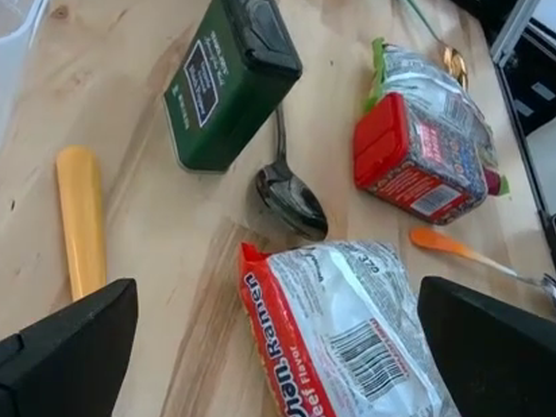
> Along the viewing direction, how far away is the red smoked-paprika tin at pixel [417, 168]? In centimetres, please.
Depth: 28.6cm.
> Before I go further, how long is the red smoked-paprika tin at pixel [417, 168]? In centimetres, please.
10.2cm or so.
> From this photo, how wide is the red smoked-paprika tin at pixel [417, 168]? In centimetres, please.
Approximately 7.0cm.
